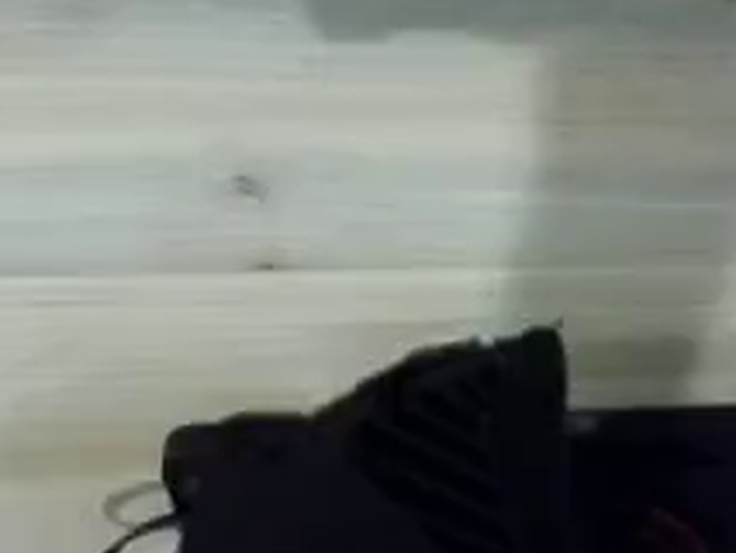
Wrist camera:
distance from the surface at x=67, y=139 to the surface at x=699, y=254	15.5 centimetres.
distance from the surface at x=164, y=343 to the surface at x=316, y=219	6.2 centimetres.
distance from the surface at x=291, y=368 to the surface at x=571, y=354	7.7 centimetres.
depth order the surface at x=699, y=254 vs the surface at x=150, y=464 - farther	The surface at x=150, y=464.
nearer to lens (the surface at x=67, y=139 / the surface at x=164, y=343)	The surface at x=67, y=139.
